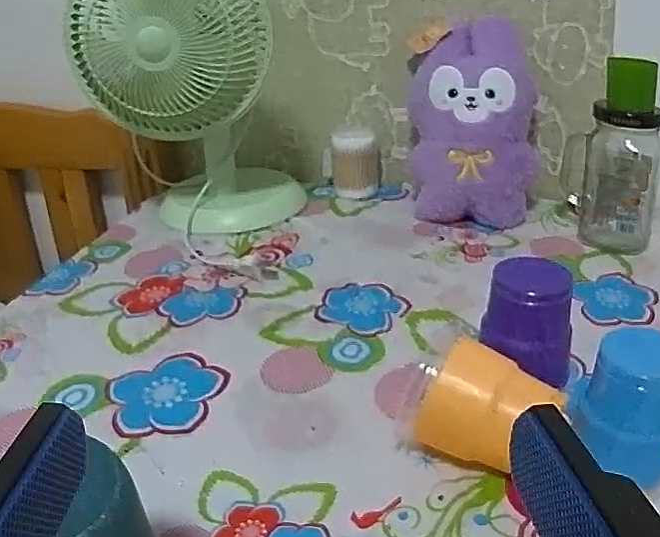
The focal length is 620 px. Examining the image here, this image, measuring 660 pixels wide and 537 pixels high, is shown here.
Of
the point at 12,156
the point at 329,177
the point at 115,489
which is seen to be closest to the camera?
the point at 115,489

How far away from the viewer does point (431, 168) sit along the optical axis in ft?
2.097

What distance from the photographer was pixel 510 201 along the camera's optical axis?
625 mm

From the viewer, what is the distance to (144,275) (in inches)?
22.84

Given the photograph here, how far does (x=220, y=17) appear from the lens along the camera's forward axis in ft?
1.733

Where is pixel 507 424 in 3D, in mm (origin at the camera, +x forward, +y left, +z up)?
(305, -93, -81)

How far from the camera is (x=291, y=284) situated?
1.799 feet

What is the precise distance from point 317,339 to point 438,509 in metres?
0.186

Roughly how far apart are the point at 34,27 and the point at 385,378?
738 mm

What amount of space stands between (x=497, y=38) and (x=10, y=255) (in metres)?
0.848

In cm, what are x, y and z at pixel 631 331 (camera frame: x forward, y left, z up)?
(30.8, -16.6, -3.5)

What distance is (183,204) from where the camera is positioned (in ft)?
2.252

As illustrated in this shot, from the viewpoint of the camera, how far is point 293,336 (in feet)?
1.548

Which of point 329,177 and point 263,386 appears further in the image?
point 329,177

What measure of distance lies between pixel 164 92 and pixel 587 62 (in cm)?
46.6

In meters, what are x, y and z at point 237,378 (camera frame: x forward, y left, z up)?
(0.429, 0.065, -0.078)

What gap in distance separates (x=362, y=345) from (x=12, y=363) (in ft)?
0.919

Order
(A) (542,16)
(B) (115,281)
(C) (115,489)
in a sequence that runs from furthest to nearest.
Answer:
1. (A) (542,16)
2. (B) (115,281)
3. (C) (115,489)

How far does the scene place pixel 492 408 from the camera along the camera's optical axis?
0.309 metres

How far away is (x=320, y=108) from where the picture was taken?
0.749m

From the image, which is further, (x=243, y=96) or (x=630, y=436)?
(x=243, y=96)

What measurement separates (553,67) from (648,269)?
0.851 feet

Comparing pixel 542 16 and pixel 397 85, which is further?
pixel 397 85
